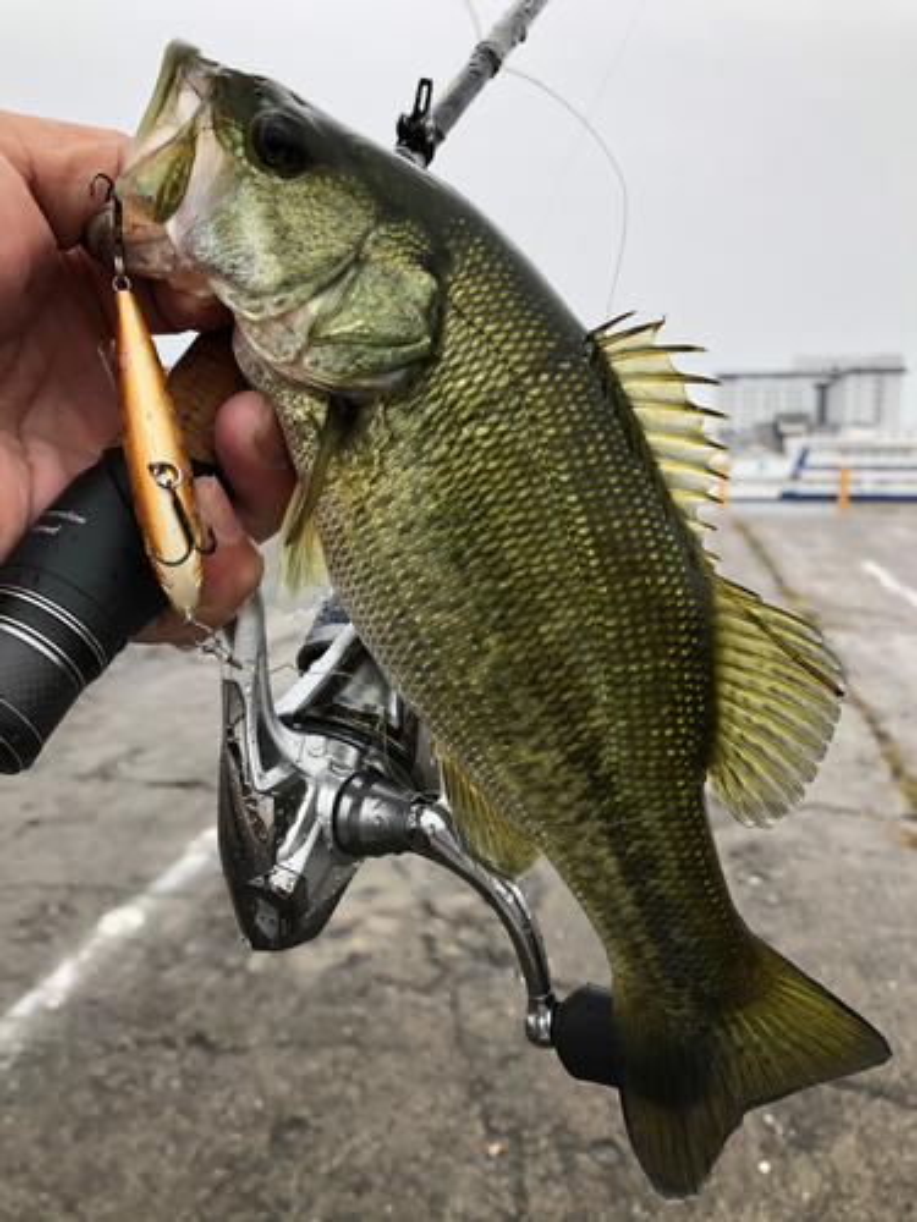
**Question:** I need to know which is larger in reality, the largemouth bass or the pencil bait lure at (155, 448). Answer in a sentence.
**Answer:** The largemouth bass is larger.

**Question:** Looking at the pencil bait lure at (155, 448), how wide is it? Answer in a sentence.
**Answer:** It measures about 1.1 centimeters.

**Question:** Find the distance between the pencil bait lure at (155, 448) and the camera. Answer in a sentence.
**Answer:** It's 24.3 centimeters away.

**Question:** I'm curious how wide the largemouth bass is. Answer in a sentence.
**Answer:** It's about 8.3 centimeters across.

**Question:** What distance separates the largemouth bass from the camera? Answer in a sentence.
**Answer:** The camera is 25.3 centimeters from the largemouth bass.

